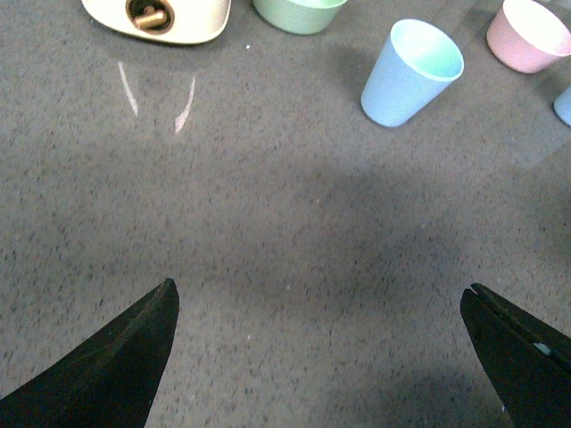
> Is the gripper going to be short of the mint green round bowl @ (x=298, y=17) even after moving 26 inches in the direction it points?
no
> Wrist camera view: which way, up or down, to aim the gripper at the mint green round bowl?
up
